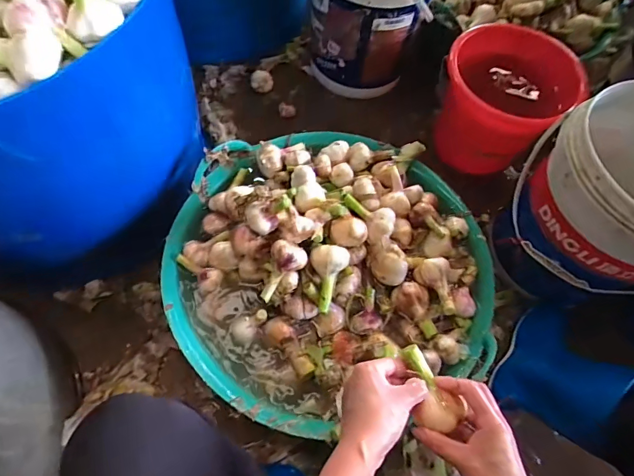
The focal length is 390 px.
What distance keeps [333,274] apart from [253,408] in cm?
22.2

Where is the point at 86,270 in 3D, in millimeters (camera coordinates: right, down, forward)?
(-451, 63, 754)

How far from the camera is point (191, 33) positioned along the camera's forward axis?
969mm

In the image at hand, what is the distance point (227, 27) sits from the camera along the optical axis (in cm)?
100.4

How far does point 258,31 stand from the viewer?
1038mm

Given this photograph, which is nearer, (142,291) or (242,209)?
(242,209)

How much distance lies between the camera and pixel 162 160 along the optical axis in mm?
688

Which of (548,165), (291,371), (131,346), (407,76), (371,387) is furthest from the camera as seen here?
(407,76)

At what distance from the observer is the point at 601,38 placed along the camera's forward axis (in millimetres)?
892

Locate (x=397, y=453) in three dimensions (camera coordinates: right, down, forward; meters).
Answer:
(0.132, 0.352, 0.630)

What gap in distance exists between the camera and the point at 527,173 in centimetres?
70.3

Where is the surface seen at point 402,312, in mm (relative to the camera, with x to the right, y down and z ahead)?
(136, 119, 618)

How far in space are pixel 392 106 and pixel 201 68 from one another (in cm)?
52.3

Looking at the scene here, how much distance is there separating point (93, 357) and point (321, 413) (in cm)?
44.7

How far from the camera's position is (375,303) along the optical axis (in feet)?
2.059

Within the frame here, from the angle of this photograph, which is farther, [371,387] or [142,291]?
[142,291]

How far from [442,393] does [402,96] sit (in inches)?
34.19

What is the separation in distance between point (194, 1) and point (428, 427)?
102.6 cm

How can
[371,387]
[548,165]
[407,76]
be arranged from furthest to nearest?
[407,76] > [548,165] > [371,387]

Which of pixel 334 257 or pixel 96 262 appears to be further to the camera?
pixel 96 262

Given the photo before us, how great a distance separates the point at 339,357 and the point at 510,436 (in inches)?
10.32

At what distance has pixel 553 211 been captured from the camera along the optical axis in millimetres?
635

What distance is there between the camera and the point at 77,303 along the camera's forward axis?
739mm
